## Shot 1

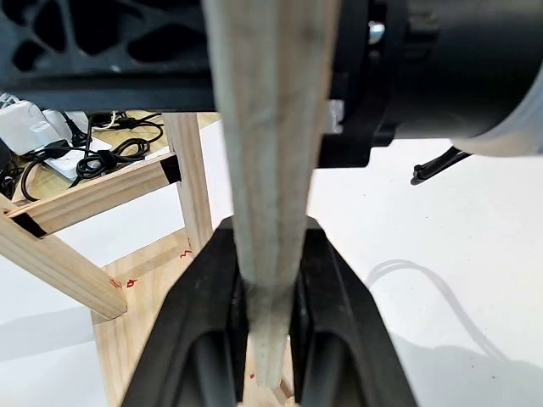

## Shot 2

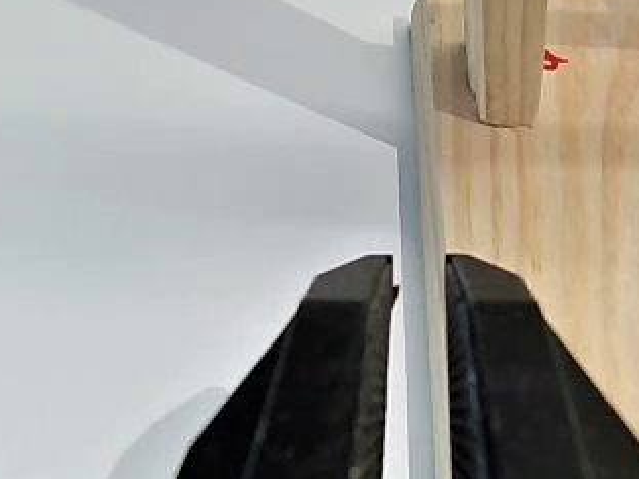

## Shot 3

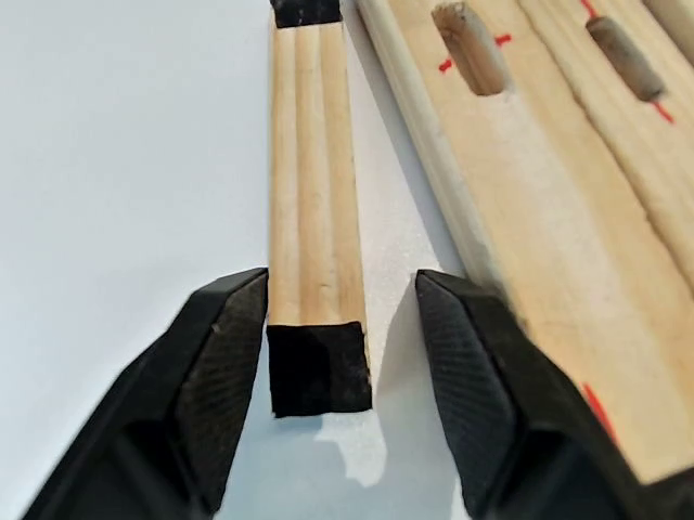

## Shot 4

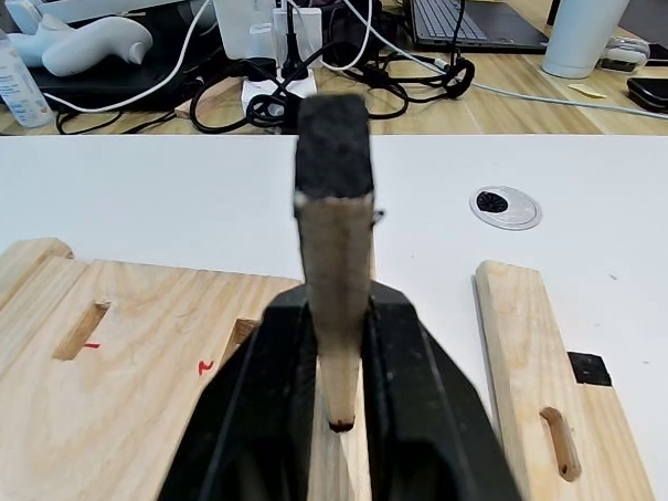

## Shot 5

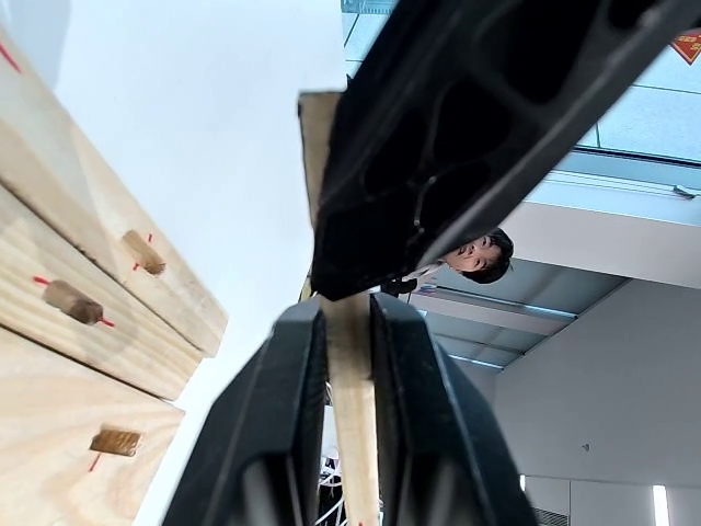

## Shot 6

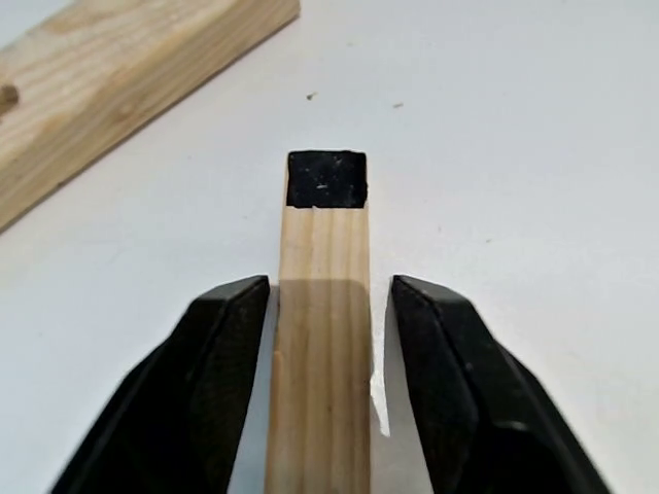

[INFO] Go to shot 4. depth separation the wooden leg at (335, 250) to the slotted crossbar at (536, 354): 11.6 cm
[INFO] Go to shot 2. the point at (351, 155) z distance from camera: 20.8 cm
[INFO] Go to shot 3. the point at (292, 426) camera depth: 9.0 cm
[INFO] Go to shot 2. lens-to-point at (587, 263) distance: 15.5 cm
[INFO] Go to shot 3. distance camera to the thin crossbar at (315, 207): 10.3 cm
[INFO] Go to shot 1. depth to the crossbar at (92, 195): 19.2 cm
